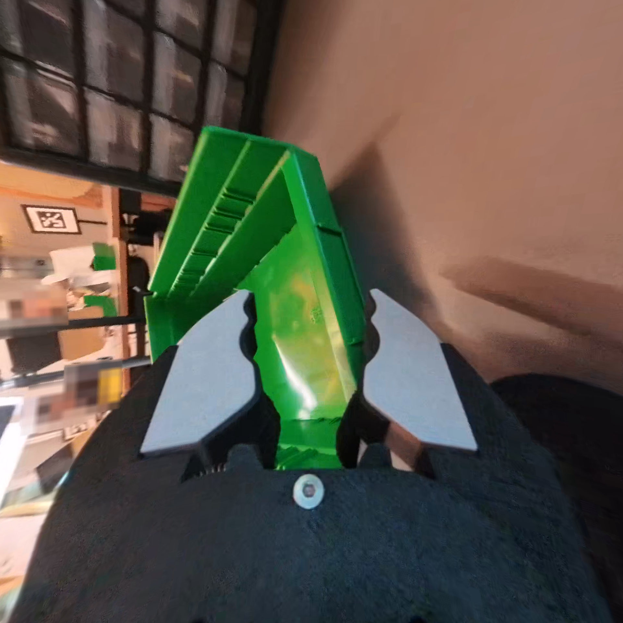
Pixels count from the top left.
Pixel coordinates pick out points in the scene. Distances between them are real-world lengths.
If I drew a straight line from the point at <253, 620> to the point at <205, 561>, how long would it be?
Roughly 1.1 cm in a straight line.
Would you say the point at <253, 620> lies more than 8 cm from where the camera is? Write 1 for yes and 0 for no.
0
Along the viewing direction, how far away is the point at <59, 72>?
Roughly 20.3 cm.
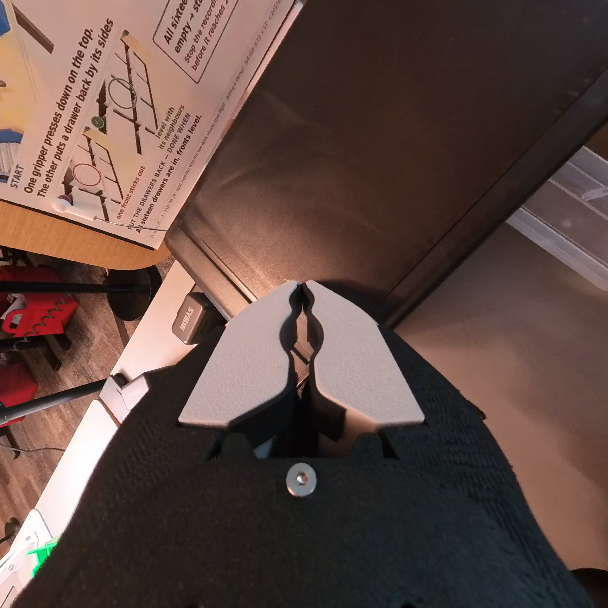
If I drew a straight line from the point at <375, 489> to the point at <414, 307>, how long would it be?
Roughly 9.7 cm in a straight line.
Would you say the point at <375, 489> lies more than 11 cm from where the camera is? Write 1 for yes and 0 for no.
0
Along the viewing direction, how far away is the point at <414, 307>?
Roughly 12.8 cm.
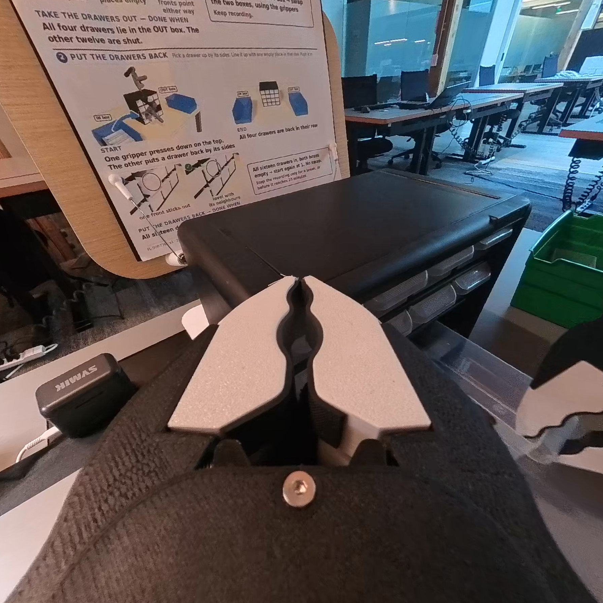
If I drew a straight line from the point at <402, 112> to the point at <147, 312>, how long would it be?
Roughly 241.8 cm in a straight line.
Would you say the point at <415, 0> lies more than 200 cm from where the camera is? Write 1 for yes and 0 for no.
1
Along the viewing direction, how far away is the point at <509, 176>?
Roughly 317.8 cm.
